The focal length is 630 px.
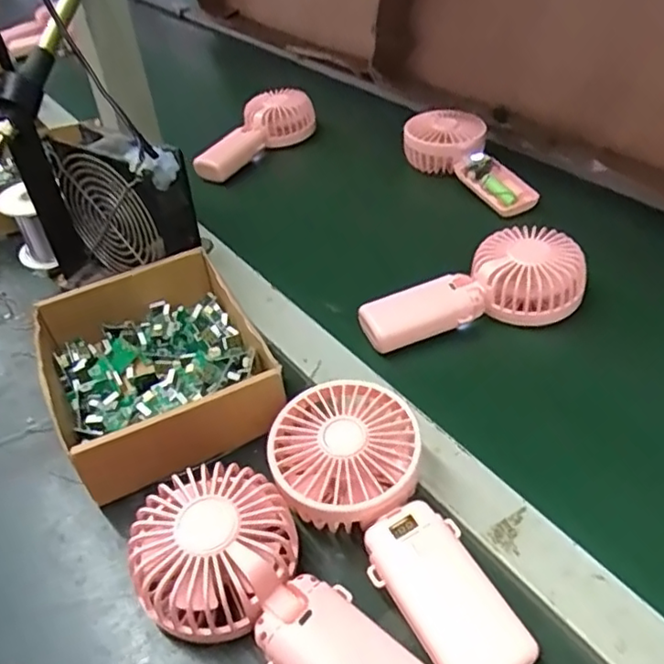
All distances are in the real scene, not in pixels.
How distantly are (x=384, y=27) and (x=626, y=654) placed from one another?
745 millimetres

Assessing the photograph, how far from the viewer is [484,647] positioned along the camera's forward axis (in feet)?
0.96

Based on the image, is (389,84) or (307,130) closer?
(307,130)

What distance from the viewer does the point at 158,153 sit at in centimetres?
48.0

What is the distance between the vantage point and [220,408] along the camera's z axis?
1.283 ft

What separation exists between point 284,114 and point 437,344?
1.307 ft

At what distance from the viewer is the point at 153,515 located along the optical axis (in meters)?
0.34

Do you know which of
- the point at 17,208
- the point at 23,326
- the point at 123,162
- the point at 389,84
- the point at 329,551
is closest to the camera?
the point at 329,551

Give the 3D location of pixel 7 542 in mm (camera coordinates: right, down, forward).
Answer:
(-197, 128, 383)

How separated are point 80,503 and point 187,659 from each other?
0.13 meters

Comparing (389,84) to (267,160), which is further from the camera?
(389,84)

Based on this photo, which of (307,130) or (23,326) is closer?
(23,326)

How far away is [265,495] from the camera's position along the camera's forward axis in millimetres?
345

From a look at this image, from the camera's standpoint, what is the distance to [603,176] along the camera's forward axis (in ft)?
1.98

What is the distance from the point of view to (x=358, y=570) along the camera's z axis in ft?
1.17

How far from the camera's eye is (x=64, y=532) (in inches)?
15.33

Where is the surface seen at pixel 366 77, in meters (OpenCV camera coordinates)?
(0.049, -0.362, 0.898)

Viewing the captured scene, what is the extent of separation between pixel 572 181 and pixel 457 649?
447mm

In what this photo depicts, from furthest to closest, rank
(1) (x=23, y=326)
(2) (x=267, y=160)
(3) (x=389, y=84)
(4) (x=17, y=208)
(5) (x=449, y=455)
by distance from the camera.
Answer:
(3) (x=389, y=84) → (2) (x=267, y=160) → (4) (x=17, y=208) → (1) (x=23, y=326) → (5) (x=449, y=455)

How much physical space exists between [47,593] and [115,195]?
0.30m

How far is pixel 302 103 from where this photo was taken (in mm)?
768

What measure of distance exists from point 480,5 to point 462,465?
649 millimetres

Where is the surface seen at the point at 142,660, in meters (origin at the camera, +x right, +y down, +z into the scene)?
(-0.098, 0.169, 0.326)
